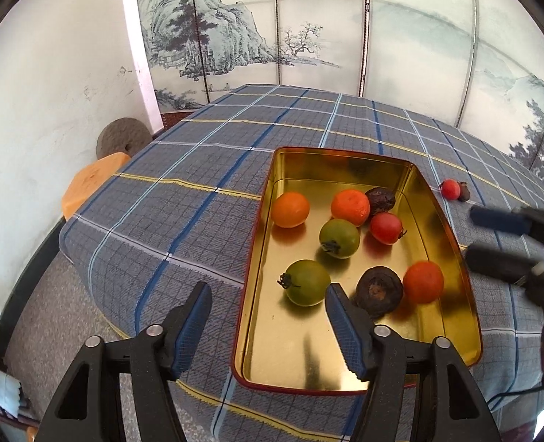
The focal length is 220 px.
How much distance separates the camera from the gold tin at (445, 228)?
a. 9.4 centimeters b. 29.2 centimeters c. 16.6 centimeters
c.
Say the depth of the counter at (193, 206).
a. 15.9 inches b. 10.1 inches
b.
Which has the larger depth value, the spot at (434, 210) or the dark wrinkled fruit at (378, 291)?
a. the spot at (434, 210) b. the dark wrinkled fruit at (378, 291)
a.
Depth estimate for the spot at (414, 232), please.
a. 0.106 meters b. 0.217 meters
b.
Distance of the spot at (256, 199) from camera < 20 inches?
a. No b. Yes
b.
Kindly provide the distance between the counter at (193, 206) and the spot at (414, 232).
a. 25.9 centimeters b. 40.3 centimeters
a.
